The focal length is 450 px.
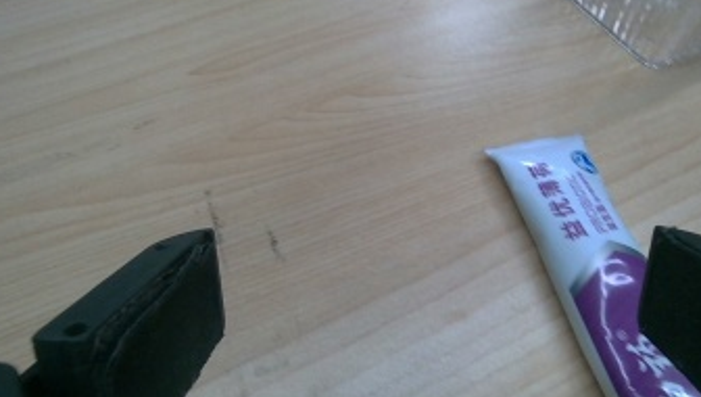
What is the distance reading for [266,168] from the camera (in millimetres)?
214

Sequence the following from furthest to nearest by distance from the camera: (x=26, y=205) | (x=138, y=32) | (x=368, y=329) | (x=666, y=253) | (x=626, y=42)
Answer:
(x=138, y=32) → (x=626, y=42) → (x=26, y=205) → (x=368, y=329) → (x=666, y=253)

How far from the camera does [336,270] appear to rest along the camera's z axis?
0.183 meters

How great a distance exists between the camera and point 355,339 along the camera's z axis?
166 millimetres

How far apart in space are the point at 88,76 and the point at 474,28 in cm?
21.5

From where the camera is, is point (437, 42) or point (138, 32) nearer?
point (437, 42)

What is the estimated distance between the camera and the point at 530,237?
182 mm

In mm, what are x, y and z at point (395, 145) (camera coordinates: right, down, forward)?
(22, -25, 215)

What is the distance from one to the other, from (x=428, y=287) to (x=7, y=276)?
0.174 metres

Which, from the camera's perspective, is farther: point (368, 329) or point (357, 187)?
point (357, 187)

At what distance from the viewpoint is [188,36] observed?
10.69 inches

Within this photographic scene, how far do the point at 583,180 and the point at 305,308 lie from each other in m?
0.122

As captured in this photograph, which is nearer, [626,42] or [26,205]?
[26,205]

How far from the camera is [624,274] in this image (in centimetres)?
15.0

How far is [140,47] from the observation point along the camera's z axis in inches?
10.64

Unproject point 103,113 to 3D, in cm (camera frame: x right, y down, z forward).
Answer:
(-12.6, -4.3, 24.3)

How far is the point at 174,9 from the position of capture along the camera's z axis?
28.8cm

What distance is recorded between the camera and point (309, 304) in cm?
17.6

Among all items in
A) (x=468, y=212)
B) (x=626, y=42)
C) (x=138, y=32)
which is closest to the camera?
(x=468, y=212)

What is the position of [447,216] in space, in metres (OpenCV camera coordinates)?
(0.042, 0.008, 0.191)

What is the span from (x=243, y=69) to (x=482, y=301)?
175mm

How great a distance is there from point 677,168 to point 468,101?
0.327 ft

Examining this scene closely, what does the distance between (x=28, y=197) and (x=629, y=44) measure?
1.011 feet
